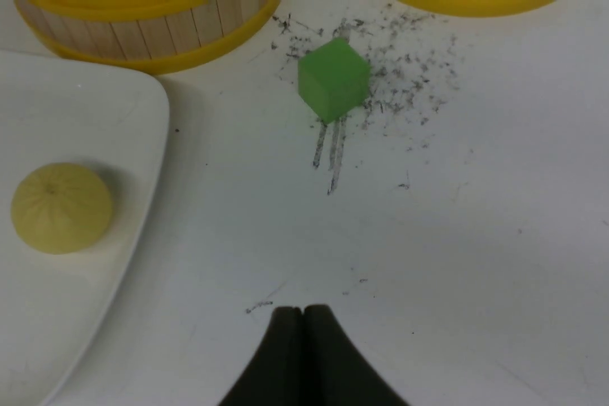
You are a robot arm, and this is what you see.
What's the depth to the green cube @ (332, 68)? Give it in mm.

325 mm.

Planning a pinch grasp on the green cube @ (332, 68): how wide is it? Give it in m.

0.048 m.

